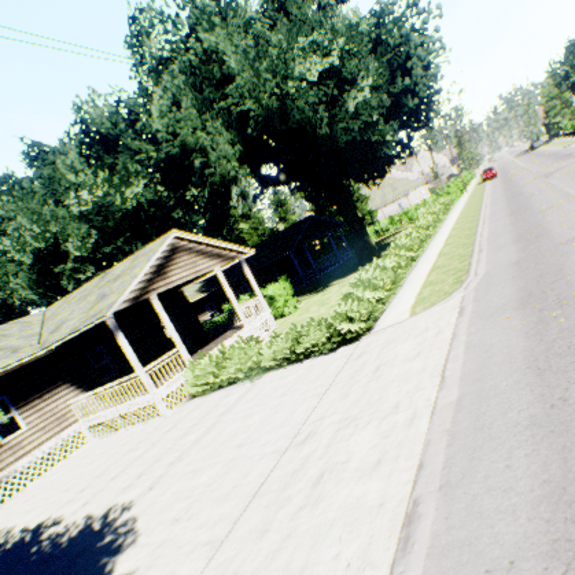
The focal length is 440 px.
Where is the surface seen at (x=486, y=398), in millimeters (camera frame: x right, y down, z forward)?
(3328, 1867, 6995)

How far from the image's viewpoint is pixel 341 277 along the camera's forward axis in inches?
1350

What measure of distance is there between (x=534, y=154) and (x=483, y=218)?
51.2 meters

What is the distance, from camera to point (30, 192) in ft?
162

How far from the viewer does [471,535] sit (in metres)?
4.45

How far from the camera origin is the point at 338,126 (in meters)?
25.1

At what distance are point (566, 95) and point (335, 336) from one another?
82495mm

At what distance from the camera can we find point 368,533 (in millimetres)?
5261

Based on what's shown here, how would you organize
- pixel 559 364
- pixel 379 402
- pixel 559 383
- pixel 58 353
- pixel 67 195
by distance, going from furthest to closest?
1. pixel 67 195
2. pixel 58 353
3. pixel 379 402
4. pixel 559 364
5. pixel 559 383

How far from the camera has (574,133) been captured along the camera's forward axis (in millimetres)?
62950

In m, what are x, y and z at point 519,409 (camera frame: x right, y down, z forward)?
(3.49, 1.84, 6.25)

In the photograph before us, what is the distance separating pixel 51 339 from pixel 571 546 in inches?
746

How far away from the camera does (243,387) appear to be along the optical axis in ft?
51.8

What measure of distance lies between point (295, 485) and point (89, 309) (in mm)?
13875

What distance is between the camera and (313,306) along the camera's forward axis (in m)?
26.7

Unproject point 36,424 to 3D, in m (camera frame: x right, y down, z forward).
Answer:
(-10.11, 5.62, 17.92)

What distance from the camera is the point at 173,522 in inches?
325

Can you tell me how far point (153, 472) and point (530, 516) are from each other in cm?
994

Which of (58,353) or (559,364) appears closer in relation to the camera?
(559,364)

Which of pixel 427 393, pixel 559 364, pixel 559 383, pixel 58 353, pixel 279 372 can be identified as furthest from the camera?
pixel 58 353

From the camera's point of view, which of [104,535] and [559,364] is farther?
[104,535]

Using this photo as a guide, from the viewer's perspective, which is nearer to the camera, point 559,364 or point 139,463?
point 559,364

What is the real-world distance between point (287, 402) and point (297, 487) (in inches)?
183
